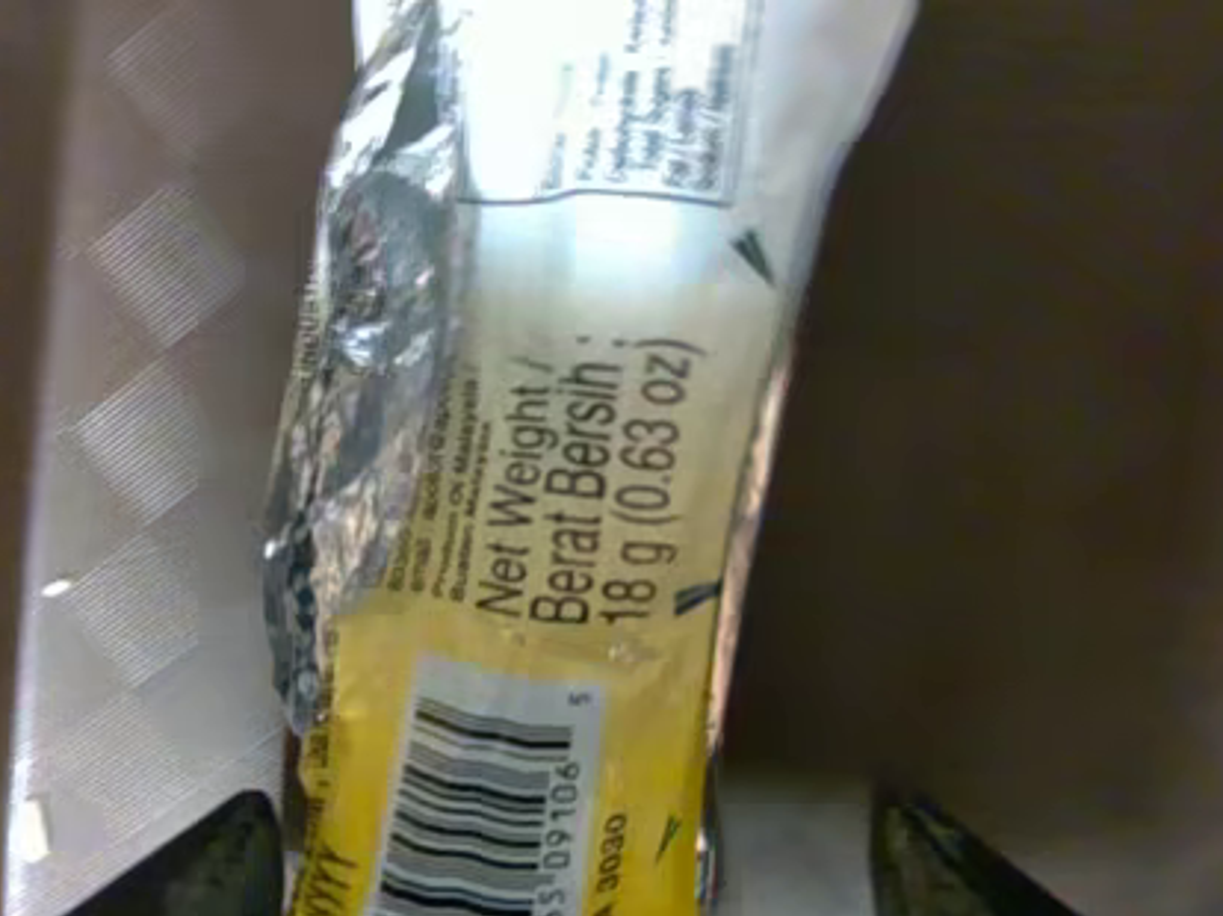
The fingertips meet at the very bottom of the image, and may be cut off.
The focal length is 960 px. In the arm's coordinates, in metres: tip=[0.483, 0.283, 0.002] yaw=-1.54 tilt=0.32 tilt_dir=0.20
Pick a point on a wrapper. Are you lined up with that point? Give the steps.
Wrapper: pixel (592, 146)
Where the gripper would land: (565, 879)
Error right in the image: about 0.003 m
Error up in the image: about 0.063 m
Image right, in the arm's axes = (cos(yaw), sin(yaw)) = (cos(-1.54), sin(-1.54)) = (0.031, -1.000)
Image up, in the arm's axes = (-sin(yaw), cos(yaw)) = (1.000, 0.031)
Move = error right * image right + error up * image up = 0.003 * (0.031, -1.000) + 0.063 * (1.000, 0.031) = (0.063, -0.001) m
Target = tip + move = (0.483, 0.283) + (0.063, -0.001) = (0.546, 0.282) m
Distance to move = sqrt(0.063^2 + (-0.001)^2) = 0.063 m
Lined up (within 0.02 m)? 0.063 >= 0.02, so no
